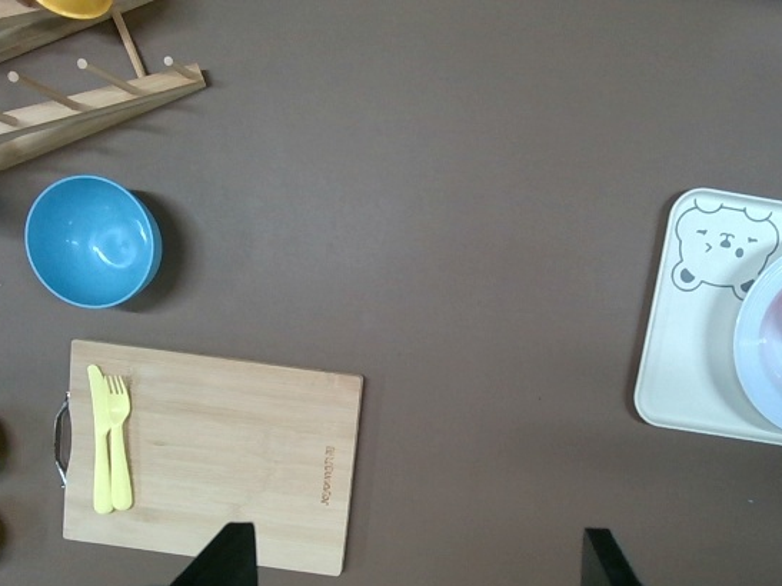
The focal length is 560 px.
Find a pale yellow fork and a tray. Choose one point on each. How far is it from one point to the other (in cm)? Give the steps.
Pale yellow fork: at (122, 486), depth ≈ 63.3 cm
Tray: at (689, 392), depth ≈ 62.8 cm
Offset across the image ≈ 65.9 cm
Depth offset = 63.3 - 62.8 = 0.5 cm
Distance = √(offset across the image² + depth offset²) = √(65.9² + 0.5²) = 65.9 cm
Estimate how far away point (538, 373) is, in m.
0.631
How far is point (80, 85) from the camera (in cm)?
60.2
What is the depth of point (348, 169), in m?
0.608
